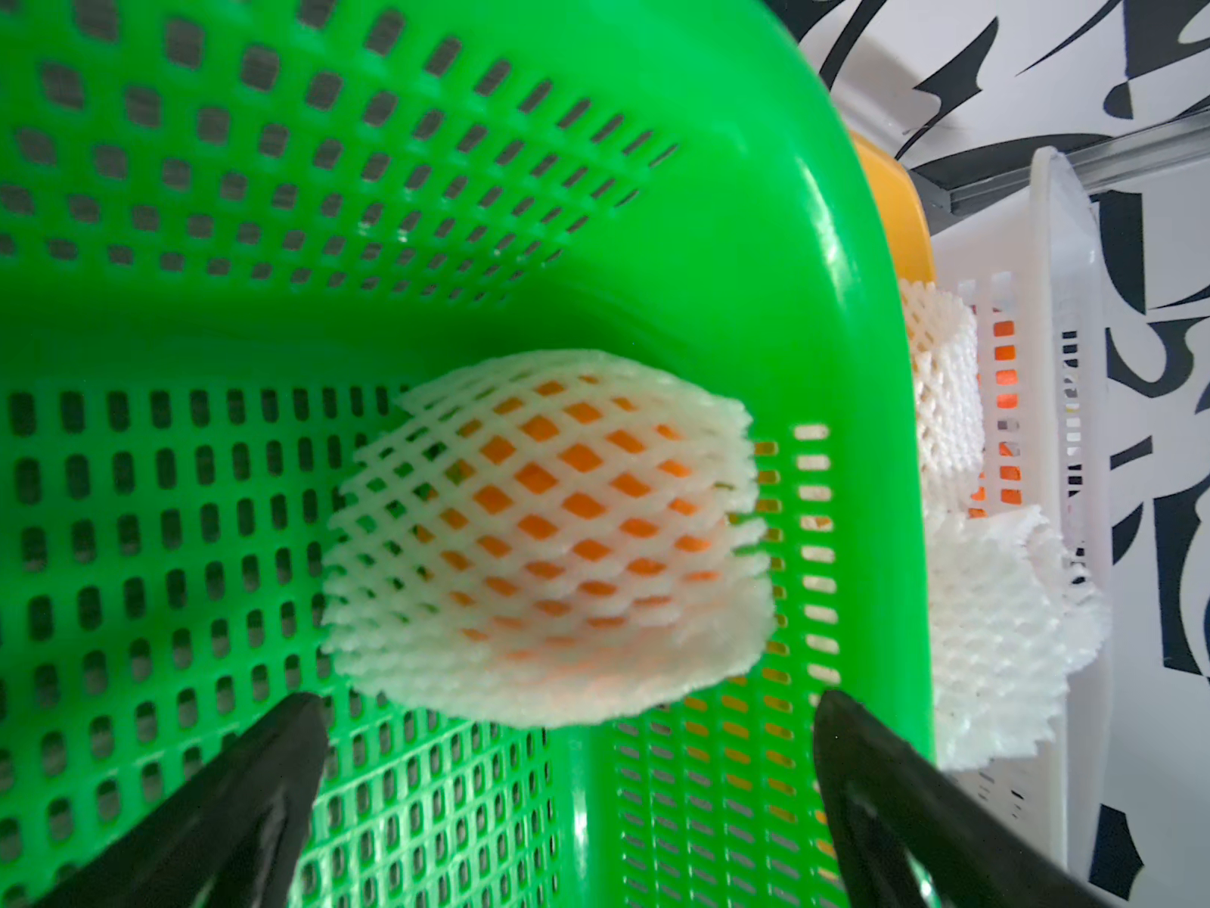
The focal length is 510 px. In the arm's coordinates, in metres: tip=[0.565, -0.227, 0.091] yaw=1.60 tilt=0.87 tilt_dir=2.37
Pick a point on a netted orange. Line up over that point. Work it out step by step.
Netted orange: pixel (547, 533)
Spot straight below the gripper: (514, 701)
Offset right in the picture ≈ 0.002 m
Offset up in the picture ≈ 0.033 m
Picture right, in the arm's axes = (cos(yaw), sin(yaw)) = (cos(1.60), sin(1.60)) = (-0.029, 1.000)
Picture up, in the arm's axes = (-sin(yaw), cos(yaw)) = (-1.000, -0.029)
Move = offset right · picture right + offset up · picture up = 0.002 · (-0.029, 1.000) + 0.033 · (-1.000, -0.029) = (-0.033, 0.001) m
New position = tip + move = (0.565, -0.227) + (-0.033, 0.001) = (0.532, -0.226) m
Length of the move = √((-0.033)² + 0.001²) = 0.033 m
Lined up to begin with (within 0.02 m)? 0.033 ≥ 0.02, so no
